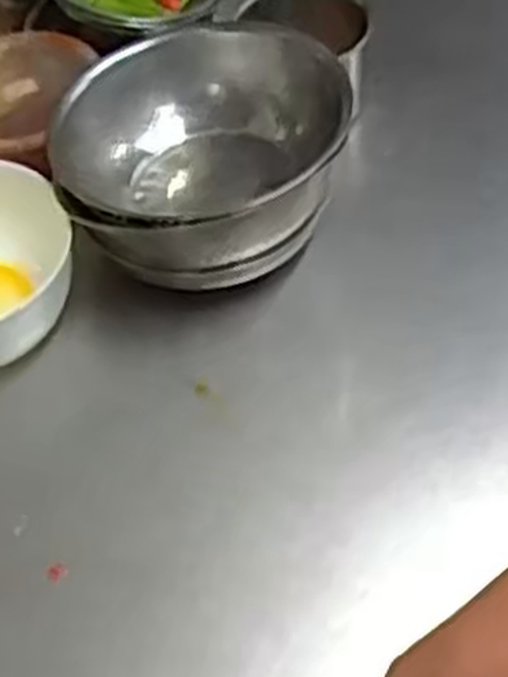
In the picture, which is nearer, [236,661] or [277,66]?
[236,661]

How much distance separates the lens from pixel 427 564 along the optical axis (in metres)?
0.728

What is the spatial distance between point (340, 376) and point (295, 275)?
110 mm

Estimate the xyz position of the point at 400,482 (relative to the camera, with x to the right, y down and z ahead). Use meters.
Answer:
(0.104, 0.103, 0.751)

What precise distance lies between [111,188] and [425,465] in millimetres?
332

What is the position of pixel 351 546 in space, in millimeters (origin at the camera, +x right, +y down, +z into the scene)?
(67, 144, 725)

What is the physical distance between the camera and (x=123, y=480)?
0.761 meters

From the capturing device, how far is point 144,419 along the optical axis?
2.653ft

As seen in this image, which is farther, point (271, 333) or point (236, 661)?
point (271, 333)

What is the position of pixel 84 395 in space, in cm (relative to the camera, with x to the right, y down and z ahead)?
(-13.2, 4.6, 82.1)

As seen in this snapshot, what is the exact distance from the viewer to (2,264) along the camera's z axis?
0.880 meters

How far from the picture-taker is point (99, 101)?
87.8cm

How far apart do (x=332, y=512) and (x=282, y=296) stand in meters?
0.218

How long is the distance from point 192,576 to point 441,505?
0.187 metres

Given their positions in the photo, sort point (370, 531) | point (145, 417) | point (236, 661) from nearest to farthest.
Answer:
point (236, 661), point (370, 531), point (145, 417)

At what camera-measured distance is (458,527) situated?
0.743 metres

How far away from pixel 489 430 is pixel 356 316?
0.507 feet

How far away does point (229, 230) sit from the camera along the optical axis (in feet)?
2.581

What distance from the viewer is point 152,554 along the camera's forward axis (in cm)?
71.0

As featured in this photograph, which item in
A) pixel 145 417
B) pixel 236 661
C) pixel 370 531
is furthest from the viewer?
pixel 145 417

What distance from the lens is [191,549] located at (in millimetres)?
707

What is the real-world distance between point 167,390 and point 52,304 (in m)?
0.111
